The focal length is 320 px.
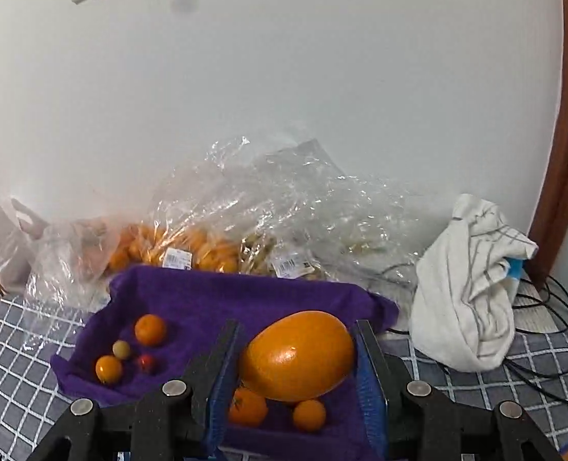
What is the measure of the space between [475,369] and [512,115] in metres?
0.393

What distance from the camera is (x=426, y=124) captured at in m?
0.429

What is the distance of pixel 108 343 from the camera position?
1.144 feet

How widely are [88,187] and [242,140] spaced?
0.351m

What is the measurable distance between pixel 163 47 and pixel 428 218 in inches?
19.20

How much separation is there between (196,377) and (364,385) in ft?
0.168

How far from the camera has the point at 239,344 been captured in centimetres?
10.7

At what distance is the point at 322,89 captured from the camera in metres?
0.426

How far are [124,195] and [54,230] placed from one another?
6.07 inches

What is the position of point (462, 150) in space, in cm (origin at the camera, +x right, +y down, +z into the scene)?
(28.4, -13.2, 43.8)

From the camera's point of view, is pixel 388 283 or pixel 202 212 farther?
pixel 202 212

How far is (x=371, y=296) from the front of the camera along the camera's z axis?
15.07 inches

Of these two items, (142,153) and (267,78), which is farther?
(142,153)

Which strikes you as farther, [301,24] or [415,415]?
[301,24]

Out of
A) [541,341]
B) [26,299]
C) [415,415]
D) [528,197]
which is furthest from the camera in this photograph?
[528,197]

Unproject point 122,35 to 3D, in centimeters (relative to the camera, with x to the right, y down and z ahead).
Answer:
(-26.4, -32.2, 39.7)

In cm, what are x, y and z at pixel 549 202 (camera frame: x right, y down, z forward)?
(47.0, -5.8, 41.6)

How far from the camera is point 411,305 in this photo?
362 millimetres

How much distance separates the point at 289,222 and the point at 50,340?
411 mm

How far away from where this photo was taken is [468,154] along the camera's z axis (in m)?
0.440

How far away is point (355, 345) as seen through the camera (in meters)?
0.104

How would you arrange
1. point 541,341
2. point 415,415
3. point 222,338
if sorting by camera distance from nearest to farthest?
point 415,415, point 222,338, point 541,341

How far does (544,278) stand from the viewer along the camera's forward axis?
422 millimetres
